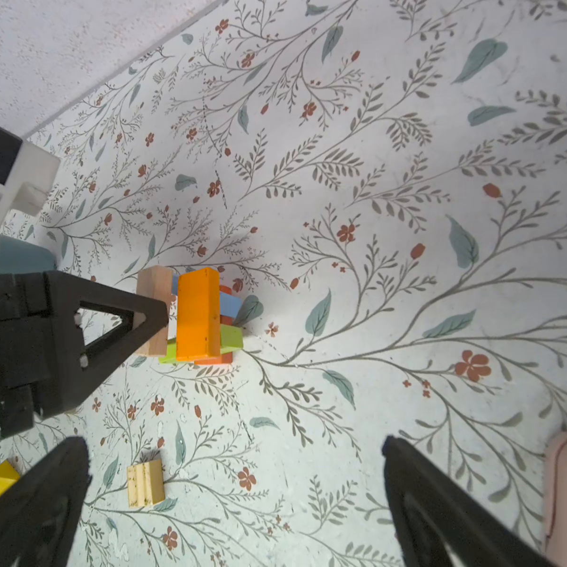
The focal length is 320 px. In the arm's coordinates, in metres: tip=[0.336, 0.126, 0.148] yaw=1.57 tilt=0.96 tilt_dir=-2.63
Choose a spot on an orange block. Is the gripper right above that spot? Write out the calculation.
Orange block: at (197, 286)
Spot straight below the gripper: (354, 420)
Offset right in the picture ≈ -0.081 m
Offset up in the picture ≈ 0.082 m
Picture right, in the arm's axes = (cos(yaw), sin(yaw)) = (cos(1.57), sin(1.57)) = (0.001, 1.000)
Picture up, in the arm's axes = (-sin(yaw), cos(yaw)) = (-1.000, 0.001)
Move = offset right · picture right + offset up · picture up = -0.081 · (0.001, 1.000) + 0.082 · (-1.000, 0.001) = (-0.082, -0.081) m
New position = tip + move = (0.336, 0.126) + (-0.082, -0.081) = (0.254, 0.045) m
Length of the move = √((-0.082)² + (-0.081)²) = 0.115 m
Lined up (within 0.02 m)? 0.115 ≥ 0.02, so no
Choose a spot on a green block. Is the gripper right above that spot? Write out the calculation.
Green block: at (231, 333)
Spot straight below the gripper: (354, 420)
Offset right in the picture ≈ -0.072 m
Offset up in the picture ≈ 0.054 m
Picture right, in the arm's axes = (cos(yaw), sin(yaw)) = (cos(1.57), sin(1.57)) = (0.001, 1.000)
Picture up, in the arm's axes = (-sin(yaw), cos(yaw)) = (-1.000, 0.001)
Move = offset right · picture right + offset up · picture up = -0.072 · (0.001, 1.000) + 0.054 · (-1.000, 0.001) = (-0.054, -0.072) m
New position = tip + move = (0.336, 0.126) + (-0.054, -0.072) = (0.282, 0.054) m
Length of the move = √((-0.054)² + (-0.072)²) = 0.090 m
Lined up (within 0.02 m)? 0.090 ≥ 0.02, so no
